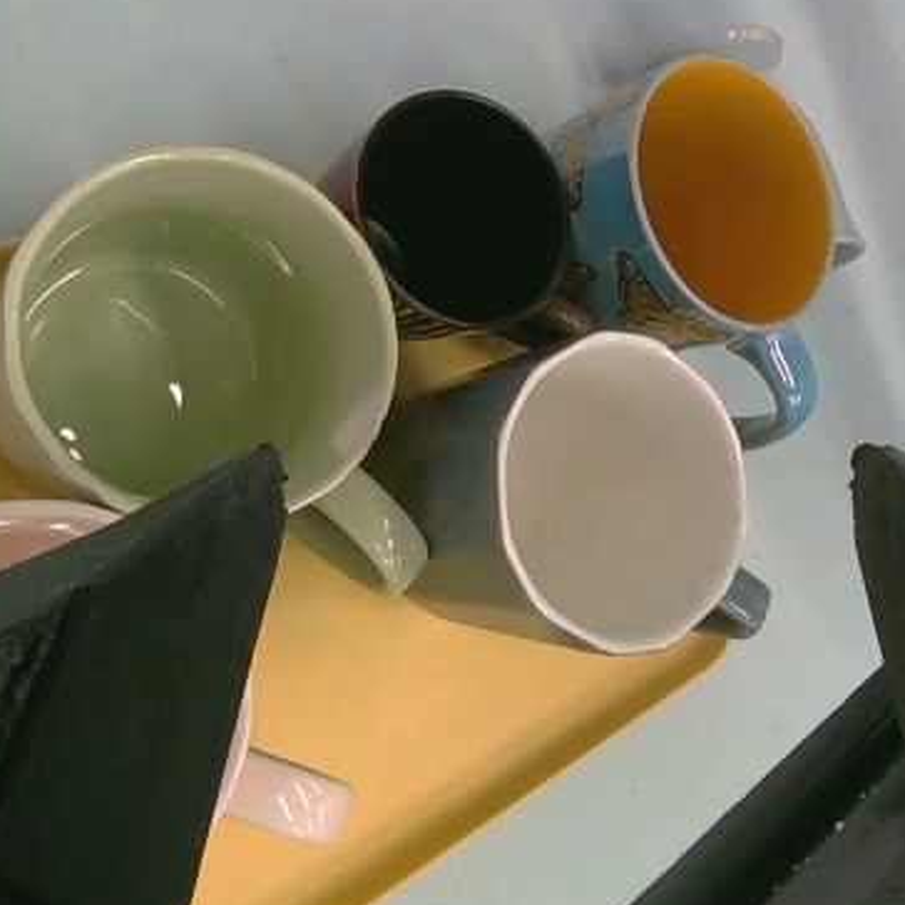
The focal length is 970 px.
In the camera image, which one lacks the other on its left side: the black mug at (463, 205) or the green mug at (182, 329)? The green mug
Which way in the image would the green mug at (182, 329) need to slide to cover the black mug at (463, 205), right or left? Right
